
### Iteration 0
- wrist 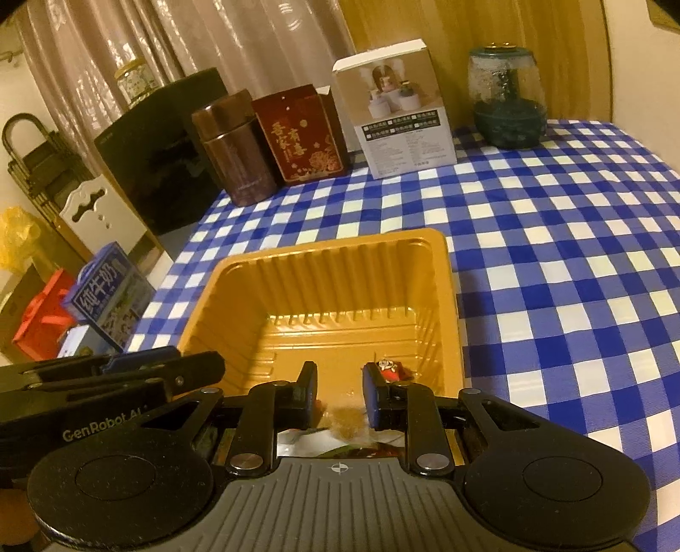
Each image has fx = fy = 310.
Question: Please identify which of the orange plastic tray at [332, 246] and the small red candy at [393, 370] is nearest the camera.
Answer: The small red candy.

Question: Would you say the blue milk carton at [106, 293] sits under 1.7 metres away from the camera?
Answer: Yep.

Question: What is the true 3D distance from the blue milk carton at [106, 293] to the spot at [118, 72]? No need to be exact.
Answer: ~0.61 metres.


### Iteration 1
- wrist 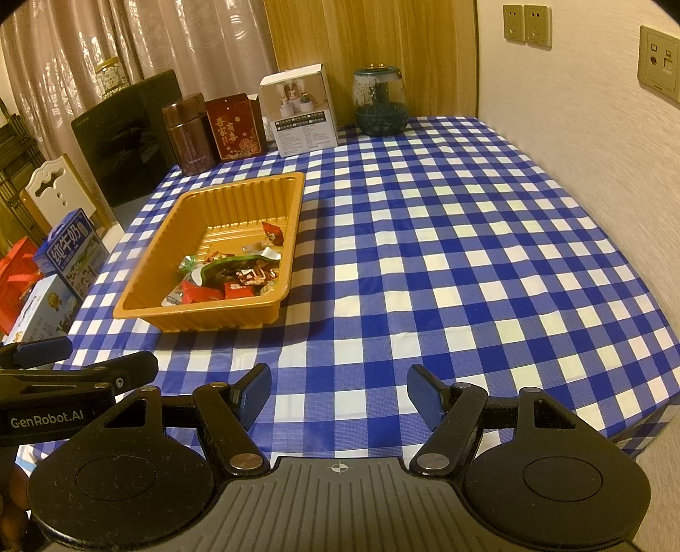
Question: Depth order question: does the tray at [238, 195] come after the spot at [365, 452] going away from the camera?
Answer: Yep.

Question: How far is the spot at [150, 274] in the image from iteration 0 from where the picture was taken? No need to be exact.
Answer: ~1.18 metres.

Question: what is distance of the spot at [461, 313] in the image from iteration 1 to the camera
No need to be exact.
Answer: ~0.31 metres.

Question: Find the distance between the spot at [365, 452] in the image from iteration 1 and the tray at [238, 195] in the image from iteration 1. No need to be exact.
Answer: ~0.41 metres.

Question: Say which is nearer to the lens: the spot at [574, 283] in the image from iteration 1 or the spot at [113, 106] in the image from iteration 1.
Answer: The spot at [574, 283] in the image from iteration 1.

